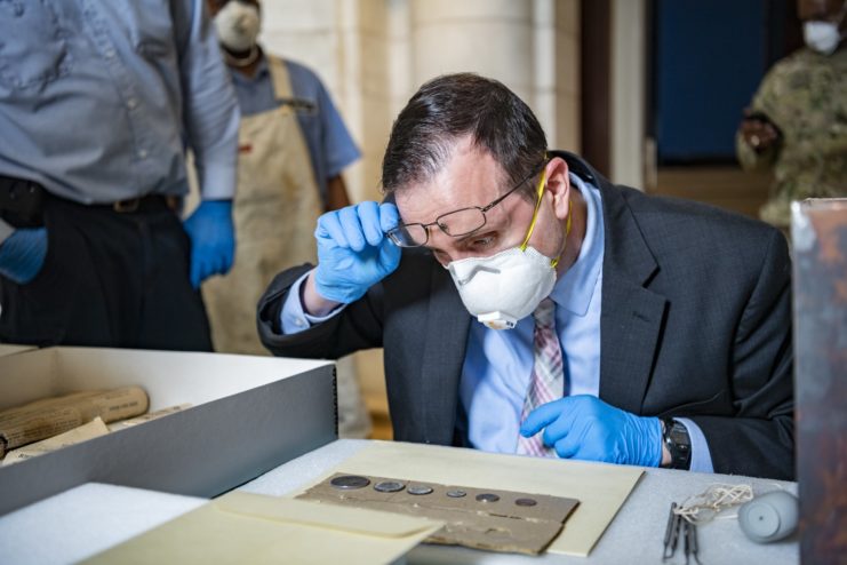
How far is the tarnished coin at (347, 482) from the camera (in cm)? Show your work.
Endpoints: (329, 481), (370, 483)
Actual span ≈ 4.2 cm
Span in pixels = √((370 − 329)² + (483 − 481)²) = 41 px
Focal length ≈ 920 px
Distance = focal length × actual span / span in pixels = 920 × 4.2 / 41 = 94.2 cm
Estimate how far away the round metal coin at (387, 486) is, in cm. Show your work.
Endpoints: (373, 486), (405, 486)
Actual span ≈ 3.2 cm
Span in pixels = 405 − 373 = 32 px
Distance = focal length × actual span / span in pixels = 920 × 3.2 / 32 = 92.0 cm
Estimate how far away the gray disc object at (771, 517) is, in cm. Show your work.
Endpoints: (737, 515), (798, 515)
Actual span ≈ 5.0 cm
Span in pixels = 798 − 737 = 61 px
Distance = focal length × actual span / span in pixels = 920 × 5.0 / 61 = 75.4 cm
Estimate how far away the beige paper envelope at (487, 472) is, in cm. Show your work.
Endpoints: (310, 479), (618, 512)
Actual span ≈ 32.8 cm
Span in pixels = √((618 − 310)² + (512 − 479)²) = 310 px
Distance = focal length × actual span / span in pixels = 920 × 32.8 / 310 = 97.3 cm
